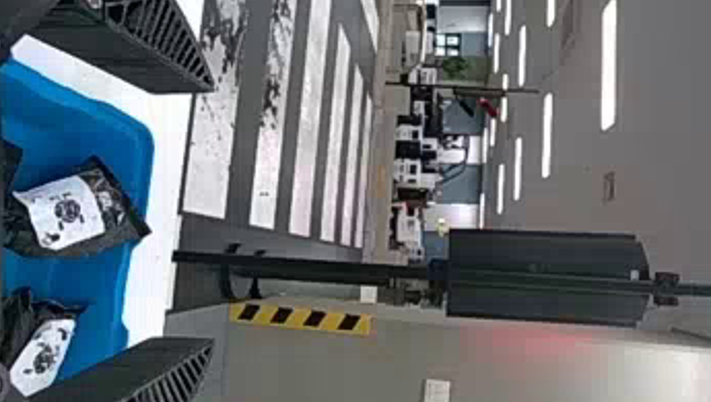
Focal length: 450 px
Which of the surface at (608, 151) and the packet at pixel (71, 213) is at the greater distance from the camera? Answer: The surface at (608, 151) is the more distant one.
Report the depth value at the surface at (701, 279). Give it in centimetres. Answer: Estimated at 255 cm.
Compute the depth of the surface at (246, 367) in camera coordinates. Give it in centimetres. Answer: I'd estimate 241 cm.
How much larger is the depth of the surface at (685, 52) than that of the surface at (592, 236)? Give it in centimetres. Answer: The gap is 129 cm.
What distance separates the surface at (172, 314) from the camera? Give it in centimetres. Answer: Roughly 196 cm from the viewpoint.
